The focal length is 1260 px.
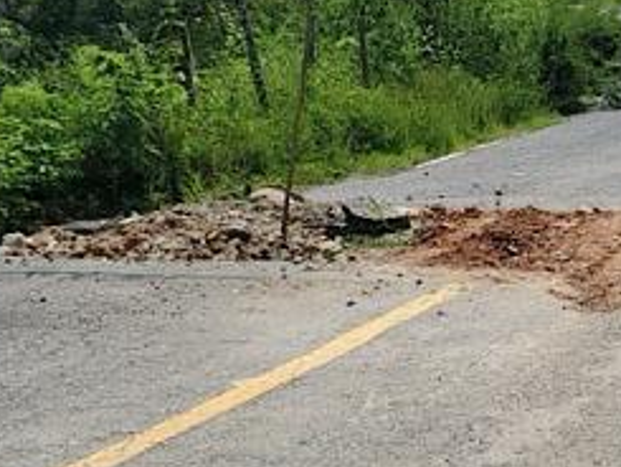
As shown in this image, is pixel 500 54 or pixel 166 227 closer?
pixel 166 227

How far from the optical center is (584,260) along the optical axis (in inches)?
279

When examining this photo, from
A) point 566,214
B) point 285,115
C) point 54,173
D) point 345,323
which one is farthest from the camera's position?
point 285,115

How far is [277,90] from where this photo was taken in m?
15.3

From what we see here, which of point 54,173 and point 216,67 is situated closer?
point 54,173

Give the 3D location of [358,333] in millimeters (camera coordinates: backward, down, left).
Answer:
(-5903, 465, -227)

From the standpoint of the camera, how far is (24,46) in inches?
840

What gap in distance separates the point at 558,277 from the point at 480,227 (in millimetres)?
1539

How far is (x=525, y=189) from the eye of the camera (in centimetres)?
1038

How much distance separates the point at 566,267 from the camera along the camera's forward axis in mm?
6932

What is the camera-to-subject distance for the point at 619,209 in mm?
8641

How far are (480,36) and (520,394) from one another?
14.5m

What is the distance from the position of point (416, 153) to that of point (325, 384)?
9333 mm

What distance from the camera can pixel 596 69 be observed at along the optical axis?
2005cm

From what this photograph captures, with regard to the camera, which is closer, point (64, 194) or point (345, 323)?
point (345, 323)

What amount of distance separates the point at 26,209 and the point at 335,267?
3604 mm

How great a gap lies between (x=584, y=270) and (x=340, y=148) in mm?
7218

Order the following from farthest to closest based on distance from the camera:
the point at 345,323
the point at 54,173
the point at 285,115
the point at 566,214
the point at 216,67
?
the point at 216,67
the point at 285,115
the point at 54,173
the point at 566,214
the point at 345,323

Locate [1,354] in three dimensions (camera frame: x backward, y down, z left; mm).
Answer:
(-6056, 550, 1402)

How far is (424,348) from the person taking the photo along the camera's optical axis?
5.59 metres

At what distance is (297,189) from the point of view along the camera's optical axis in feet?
39.0

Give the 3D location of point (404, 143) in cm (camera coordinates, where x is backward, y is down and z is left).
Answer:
(-1459, -104, -108)

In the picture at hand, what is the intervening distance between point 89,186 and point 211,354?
5400mm
